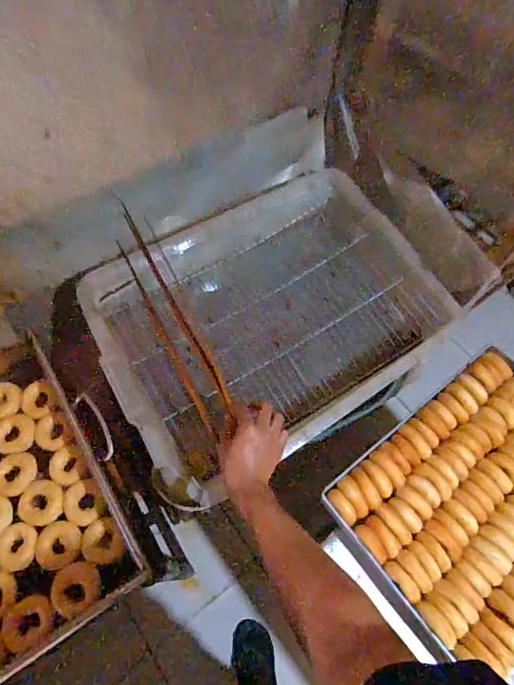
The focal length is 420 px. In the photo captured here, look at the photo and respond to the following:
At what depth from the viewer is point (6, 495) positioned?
72.5 cm

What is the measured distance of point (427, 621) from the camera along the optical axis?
0.65 m

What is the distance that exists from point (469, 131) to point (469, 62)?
125mm

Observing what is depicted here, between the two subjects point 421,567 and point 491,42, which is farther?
point 491,42

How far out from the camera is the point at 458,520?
72.5cm

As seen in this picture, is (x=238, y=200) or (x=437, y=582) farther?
(x=238, y=200)

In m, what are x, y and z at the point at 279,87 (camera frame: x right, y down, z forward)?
(0.047, -0.535, 0.880)

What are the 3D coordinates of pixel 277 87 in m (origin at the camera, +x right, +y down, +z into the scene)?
(0.044, -0.535, 0.879)

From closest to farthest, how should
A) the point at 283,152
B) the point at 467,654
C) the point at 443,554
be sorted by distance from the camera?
the point at 467,654
the point at 443,554
the point at 283,152

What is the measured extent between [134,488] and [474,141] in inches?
37.52

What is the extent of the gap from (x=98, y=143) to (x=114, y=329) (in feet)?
1.12

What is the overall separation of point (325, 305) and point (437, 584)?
57.1 cm

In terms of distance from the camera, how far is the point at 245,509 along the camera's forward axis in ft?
2.04

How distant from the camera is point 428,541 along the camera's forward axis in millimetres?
708

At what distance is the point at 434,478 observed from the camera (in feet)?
2.49

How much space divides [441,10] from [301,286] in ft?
1.96

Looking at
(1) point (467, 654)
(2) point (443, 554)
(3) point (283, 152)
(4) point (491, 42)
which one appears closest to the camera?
(1) point (467, 654)

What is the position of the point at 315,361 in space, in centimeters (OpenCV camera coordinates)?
(12.7, 4.1, 90.2)

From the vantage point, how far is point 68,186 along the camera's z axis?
78.1 centimetres

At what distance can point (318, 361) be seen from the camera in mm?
902

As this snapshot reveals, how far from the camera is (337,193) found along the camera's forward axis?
958 mm

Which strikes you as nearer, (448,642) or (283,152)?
(448,642)

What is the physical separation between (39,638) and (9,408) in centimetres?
38.8
